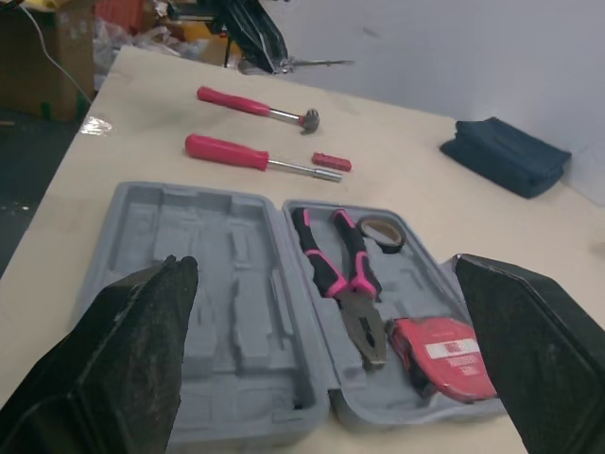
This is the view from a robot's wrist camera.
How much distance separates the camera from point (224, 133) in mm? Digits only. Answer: 450
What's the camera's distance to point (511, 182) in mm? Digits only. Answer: 596
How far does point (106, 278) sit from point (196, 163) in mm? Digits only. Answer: 187
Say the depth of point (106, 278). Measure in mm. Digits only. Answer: 211
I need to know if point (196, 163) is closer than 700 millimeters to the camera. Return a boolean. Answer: True
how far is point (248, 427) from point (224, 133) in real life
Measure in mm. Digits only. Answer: 357
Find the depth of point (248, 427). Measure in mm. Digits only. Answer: 166
